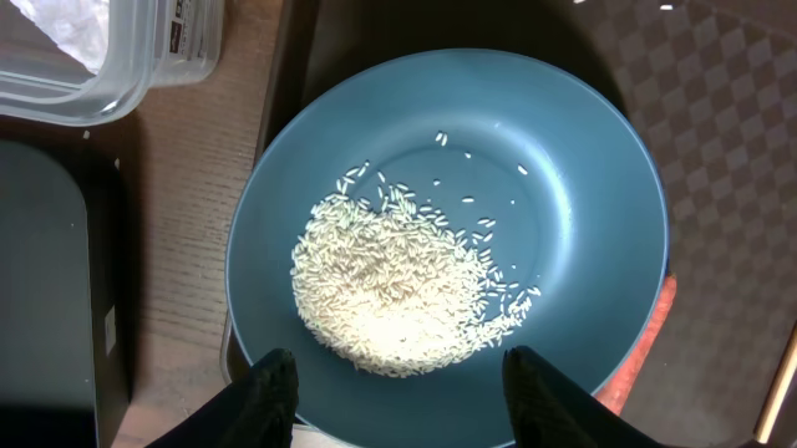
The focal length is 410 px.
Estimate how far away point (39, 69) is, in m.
0.18
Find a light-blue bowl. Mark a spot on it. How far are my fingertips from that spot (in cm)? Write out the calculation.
Where the fingertips would meet: pixel (397, 367), depth ≈ 9.5 cm
Light-blue bowl: pixel (518, 113), depth ≈ 19.2 cm
Forward = object depth - fingertip depth = 19.2 - 9.5 = 9.7 cm
Right of the fingertips ≈ 5.7 cm
Down from the fingertips ≈ -8.6 cm
Distance = sqrt(forward^2 + right^2 + down^2) = sqrt(9.7^2 + 5.7^2 + (-8.6)^2) = 14.2 cm
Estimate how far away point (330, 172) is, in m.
0.20
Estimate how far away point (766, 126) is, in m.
0.23
